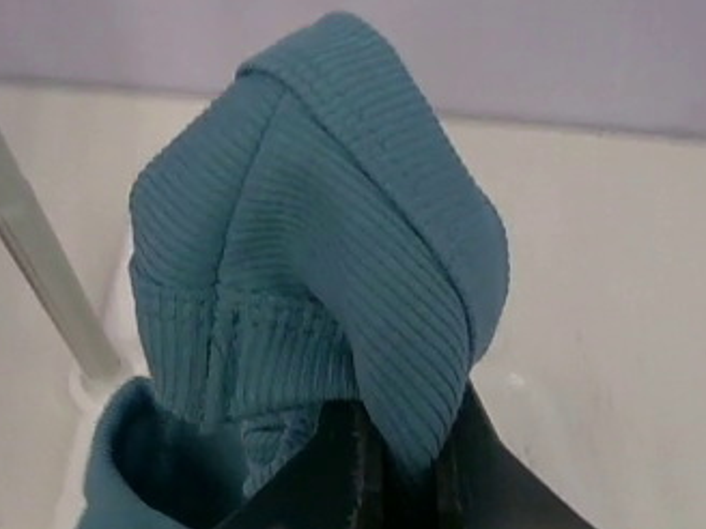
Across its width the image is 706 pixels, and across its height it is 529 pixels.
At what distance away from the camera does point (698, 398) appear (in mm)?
649

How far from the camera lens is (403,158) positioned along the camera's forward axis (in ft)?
0.355

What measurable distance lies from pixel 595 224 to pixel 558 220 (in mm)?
33

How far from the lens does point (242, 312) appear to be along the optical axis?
121 mm

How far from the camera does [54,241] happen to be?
43.9 centimetres

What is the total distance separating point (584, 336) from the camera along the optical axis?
0.669m

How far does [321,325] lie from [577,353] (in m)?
0.576

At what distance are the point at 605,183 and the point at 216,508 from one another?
642mm

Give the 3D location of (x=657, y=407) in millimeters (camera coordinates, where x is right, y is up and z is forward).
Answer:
(240, -113, 643)

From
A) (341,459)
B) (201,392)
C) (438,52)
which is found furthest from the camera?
(438,52)

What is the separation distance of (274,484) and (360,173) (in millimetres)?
40

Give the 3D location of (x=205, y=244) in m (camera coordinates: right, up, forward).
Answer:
(-0.020, 0.003, 0.119)

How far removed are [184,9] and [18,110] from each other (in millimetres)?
179

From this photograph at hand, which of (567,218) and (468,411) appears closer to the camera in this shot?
(468,411)

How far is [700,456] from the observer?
0.626 meters

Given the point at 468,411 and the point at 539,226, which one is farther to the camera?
the point at 539,226

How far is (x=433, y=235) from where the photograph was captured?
0.347 ft

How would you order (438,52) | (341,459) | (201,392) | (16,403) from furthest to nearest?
(438,52) > (16,403) > (201,392) > (341,459)

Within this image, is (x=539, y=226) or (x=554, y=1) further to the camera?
(x=539, y=226)

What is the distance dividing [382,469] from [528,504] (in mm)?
19

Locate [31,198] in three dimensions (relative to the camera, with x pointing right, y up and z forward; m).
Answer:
(-0.149, 0.030, 0.406)

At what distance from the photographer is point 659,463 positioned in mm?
622

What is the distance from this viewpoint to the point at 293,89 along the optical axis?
0.110 metres
